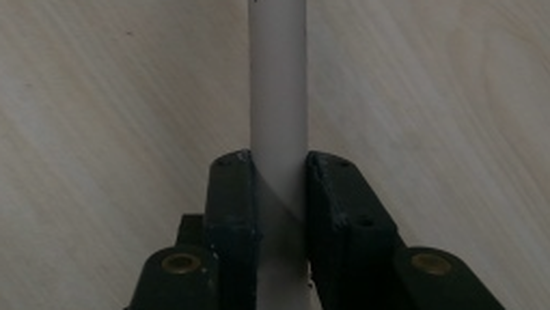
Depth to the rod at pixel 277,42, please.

About 9.4 centimeters.

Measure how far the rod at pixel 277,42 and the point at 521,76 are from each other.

About 12.2 centimeters.

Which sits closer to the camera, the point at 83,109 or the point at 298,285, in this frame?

The point at 298,285.

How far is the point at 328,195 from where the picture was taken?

About 8.6 centimeters.

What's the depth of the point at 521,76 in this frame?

About 17.7 centimeters.

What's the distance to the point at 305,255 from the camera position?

About 10.2 centimeters.

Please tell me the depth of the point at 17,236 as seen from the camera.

About 13.7 centimeters.

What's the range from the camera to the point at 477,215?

About 17.1 centimeters.

